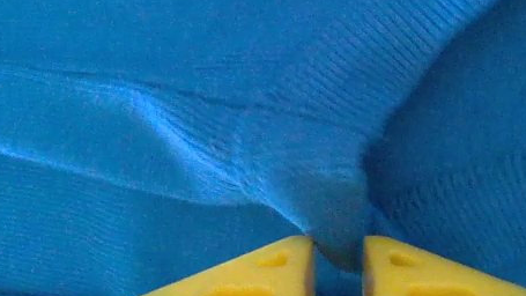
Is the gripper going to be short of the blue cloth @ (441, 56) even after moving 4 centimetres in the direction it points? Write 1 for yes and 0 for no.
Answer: 0
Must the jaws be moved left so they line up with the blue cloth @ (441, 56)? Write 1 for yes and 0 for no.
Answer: 0
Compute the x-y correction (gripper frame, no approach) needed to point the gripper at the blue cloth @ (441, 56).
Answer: right 2.3 centimetres / up 3.5 centimetres
